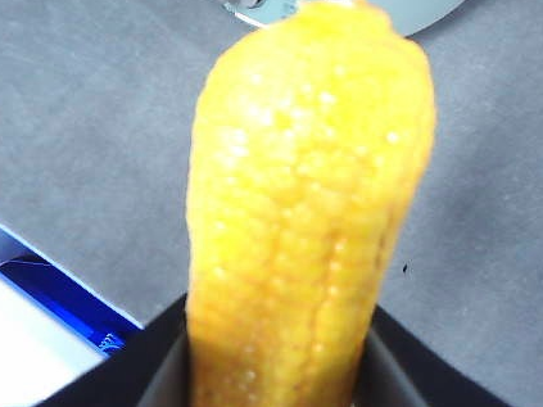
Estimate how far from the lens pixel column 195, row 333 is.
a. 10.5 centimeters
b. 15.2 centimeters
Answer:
a
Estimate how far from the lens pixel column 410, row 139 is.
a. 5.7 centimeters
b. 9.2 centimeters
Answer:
b
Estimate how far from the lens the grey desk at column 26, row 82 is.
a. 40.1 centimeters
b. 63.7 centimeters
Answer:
a
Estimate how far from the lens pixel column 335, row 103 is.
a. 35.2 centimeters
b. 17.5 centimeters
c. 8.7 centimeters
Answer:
c
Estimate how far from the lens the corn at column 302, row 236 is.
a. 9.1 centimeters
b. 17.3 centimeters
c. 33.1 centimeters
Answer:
a
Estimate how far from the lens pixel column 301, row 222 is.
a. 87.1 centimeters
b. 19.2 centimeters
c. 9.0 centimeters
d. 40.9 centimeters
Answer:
c
